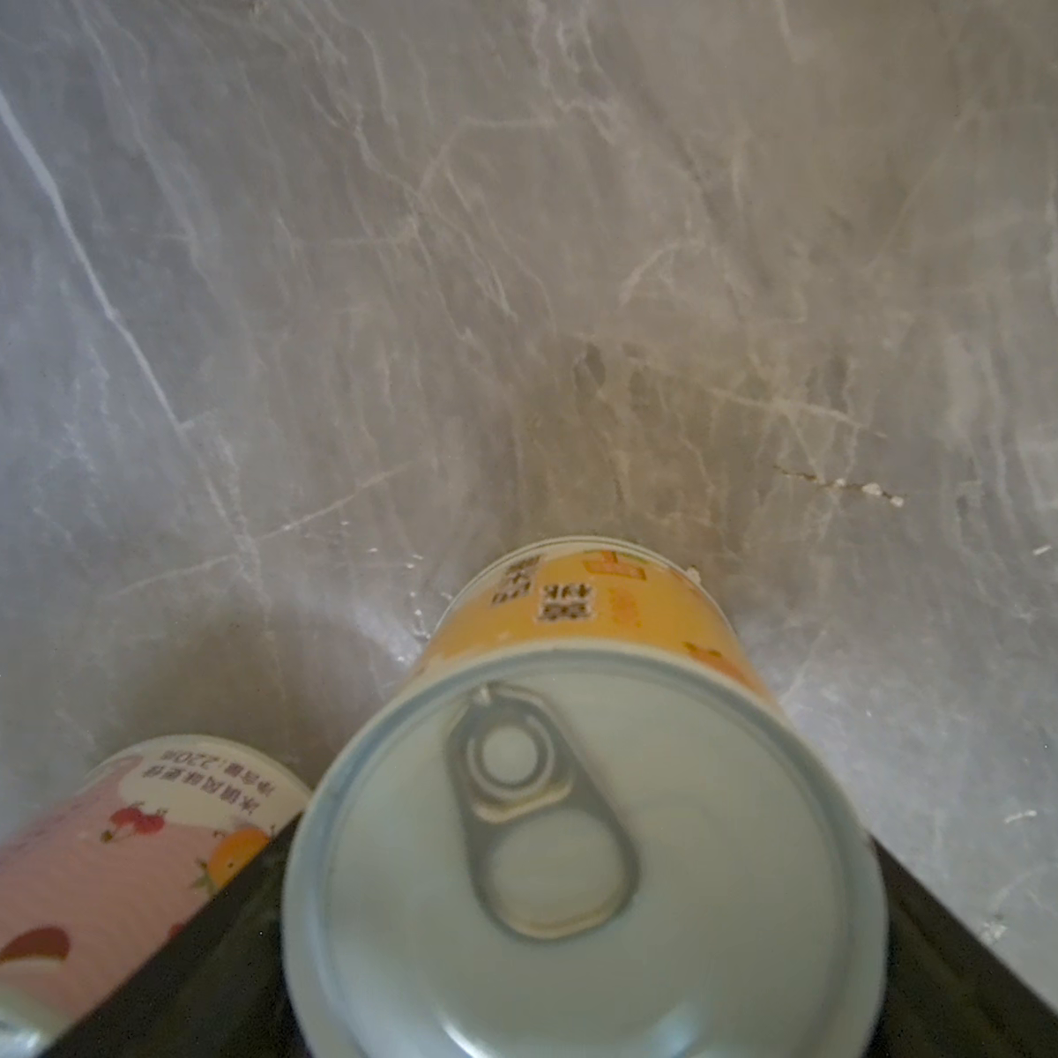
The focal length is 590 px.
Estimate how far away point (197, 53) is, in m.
0.12
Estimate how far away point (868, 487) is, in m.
0.13
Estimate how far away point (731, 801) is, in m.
0.07
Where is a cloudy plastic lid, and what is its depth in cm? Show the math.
Pixel: (637, 901)
Edge pixels: (292, 852), (871, 852)
Size in pixels = 871 - 292 = 579 px
Physical size ≈ 7.0 cm
Depth = focal length × physical size / size in pixels = 590 × 7.0 / 579 = 7.1 cm
